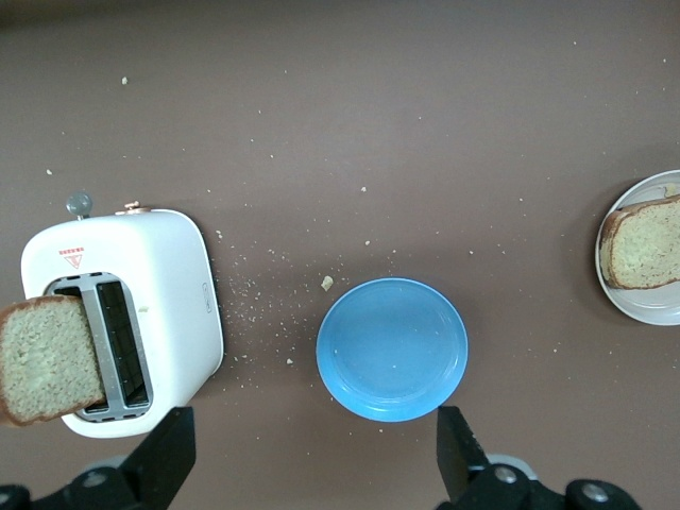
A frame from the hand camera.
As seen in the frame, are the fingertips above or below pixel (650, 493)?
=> above
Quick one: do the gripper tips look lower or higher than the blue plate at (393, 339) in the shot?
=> lower
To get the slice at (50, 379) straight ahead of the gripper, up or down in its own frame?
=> down
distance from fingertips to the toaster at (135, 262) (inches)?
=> 11.7 inches
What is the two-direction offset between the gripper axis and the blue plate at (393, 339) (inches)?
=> right: 3.0 inches, down: 3.1 inches
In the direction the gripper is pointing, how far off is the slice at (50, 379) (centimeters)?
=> 18.8 centimeters
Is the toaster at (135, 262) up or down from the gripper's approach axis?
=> up
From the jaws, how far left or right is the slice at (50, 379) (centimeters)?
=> left: 24.7 centimeters
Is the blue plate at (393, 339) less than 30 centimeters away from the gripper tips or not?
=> nope
